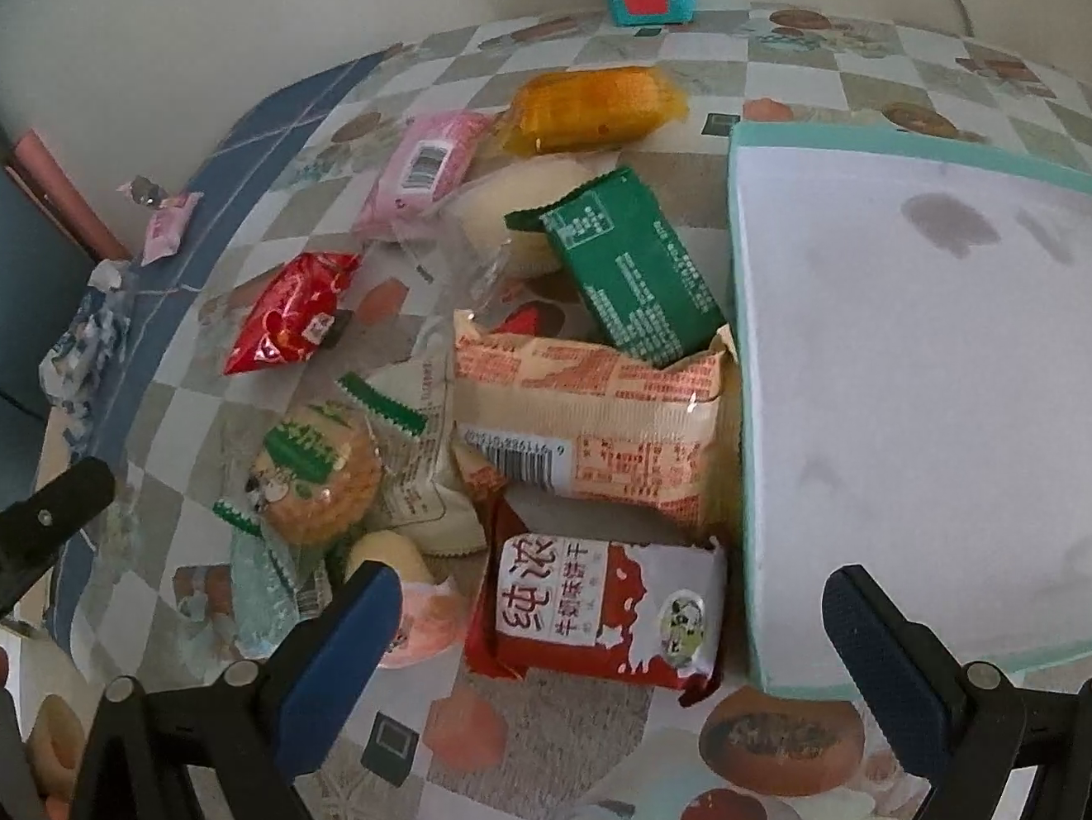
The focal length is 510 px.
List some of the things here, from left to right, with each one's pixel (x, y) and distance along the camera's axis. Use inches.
- red candy wrapper: [290, 320], 8.0 in
- round packaged cookie: [316, 474], 5.6 in
- beige snack package: [422, 498], 6.5 in
- pink snack package: [434, 153], 9.2 in
- beige snack package: [481, 206], 7.5 in
- beige snack package: [564, 418], 5.5 in
- yellow snack package: [581, 110], 8.9 in
- green snack package: [630, 267], 6.7 in
- red white snack package: [643, 614], 5.1 in

